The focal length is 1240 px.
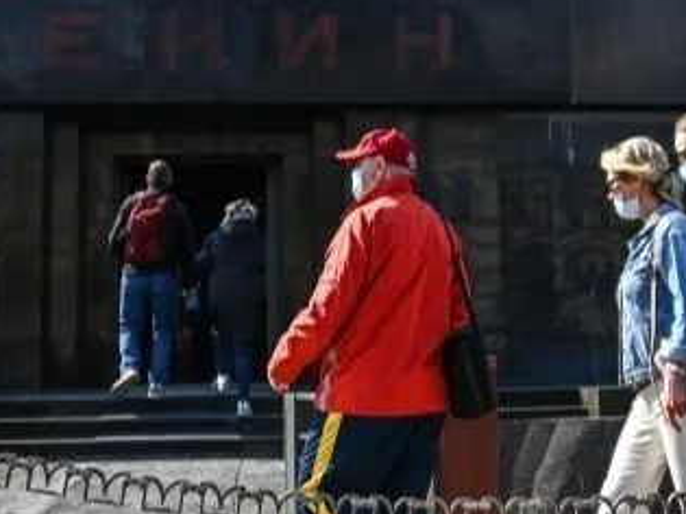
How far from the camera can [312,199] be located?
13.5 meters

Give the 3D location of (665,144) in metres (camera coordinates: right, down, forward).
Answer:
(3.30, -1.15, 12.44)

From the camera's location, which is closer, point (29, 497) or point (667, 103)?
point (29, 497)

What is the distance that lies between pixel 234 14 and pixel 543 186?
369 centimetres

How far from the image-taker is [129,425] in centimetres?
1038

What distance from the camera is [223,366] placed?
11.2 m

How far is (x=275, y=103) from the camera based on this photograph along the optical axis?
1295 cm

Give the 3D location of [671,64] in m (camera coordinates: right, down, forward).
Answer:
(3.55, -2.08, 13.09)

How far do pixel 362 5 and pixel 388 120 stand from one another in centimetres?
124

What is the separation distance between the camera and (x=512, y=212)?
12815 mm

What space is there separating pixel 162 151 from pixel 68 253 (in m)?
1.49

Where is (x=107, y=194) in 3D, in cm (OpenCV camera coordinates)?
(-252, -67, 1353)

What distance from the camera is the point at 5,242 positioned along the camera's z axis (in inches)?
507

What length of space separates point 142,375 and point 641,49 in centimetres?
621

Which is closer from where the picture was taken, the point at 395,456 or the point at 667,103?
the point at 395,456

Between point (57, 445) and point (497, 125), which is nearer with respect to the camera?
point (57, 445)

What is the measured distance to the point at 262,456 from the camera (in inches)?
388

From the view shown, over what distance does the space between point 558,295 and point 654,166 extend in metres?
8.13

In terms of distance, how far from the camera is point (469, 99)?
12848 mm

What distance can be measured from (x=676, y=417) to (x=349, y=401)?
3.85 ft

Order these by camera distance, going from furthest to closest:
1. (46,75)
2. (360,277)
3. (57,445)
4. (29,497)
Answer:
(46,75)
(57,445)
(29,497)
(360,277)

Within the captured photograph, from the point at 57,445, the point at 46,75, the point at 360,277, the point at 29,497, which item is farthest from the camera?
the point at 46,75

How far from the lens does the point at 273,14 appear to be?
12942 mm
